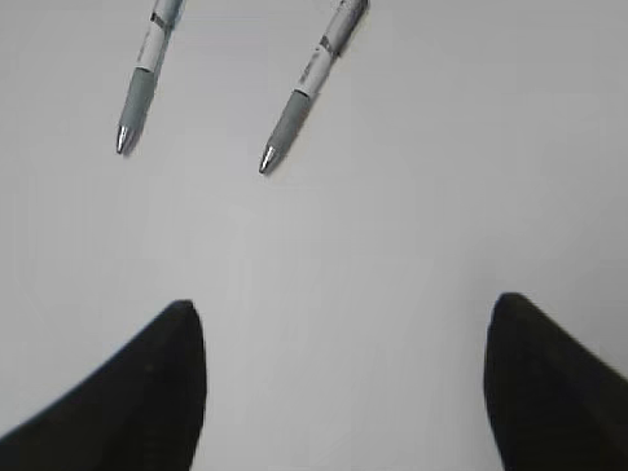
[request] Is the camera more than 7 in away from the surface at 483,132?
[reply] yes
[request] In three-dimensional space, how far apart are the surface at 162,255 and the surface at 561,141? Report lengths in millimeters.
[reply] 241 mm
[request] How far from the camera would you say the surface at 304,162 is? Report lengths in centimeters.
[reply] 37.9 cm
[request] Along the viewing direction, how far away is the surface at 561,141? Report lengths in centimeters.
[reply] 35.8 cm
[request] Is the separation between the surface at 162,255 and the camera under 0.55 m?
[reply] yes
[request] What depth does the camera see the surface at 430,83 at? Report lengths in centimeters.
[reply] 37.8 cm
